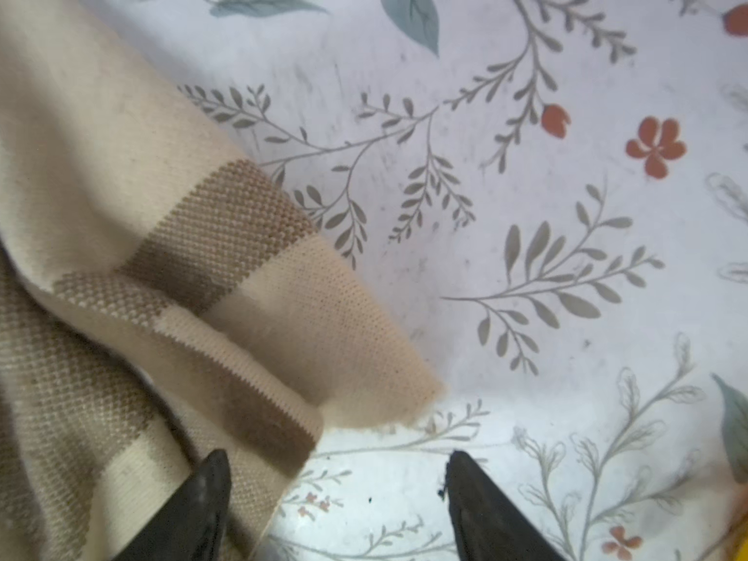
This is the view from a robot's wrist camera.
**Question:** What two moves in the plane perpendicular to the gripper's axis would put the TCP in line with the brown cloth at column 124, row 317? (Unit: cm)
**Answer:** left 6 centimetres; up 4 centimetres

